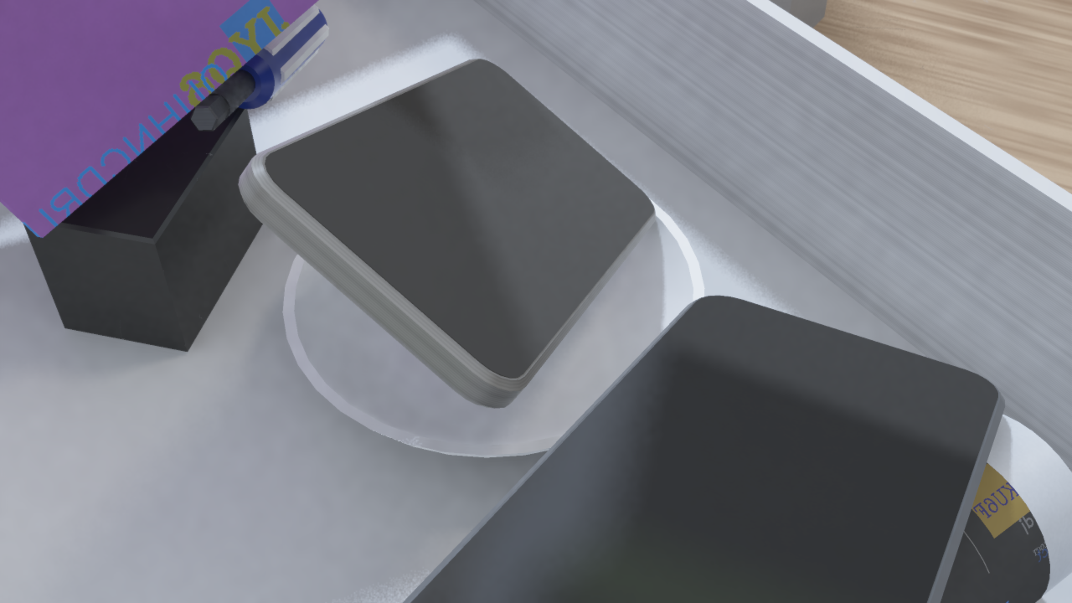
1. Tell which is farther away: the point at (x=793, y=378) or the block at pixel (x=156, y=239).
The block at pixel (x=156, y=239) is further.
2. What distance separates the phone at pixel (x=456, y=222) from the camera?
It's roughly 282 mm from the lens.
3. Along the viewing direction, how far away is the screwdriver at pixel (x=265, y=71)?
Its depth is about 366 mm.
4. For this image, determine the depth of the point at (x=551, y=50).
I'd say 460 mm.
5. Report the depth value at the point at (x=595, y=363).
Estimated at 358 mm.
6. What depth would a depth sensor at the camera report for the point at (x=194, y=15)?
Estimated at 324 mm.
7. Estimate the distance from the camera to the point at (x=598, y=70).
The camera is 440 mm from the point at (x=598, y=70).
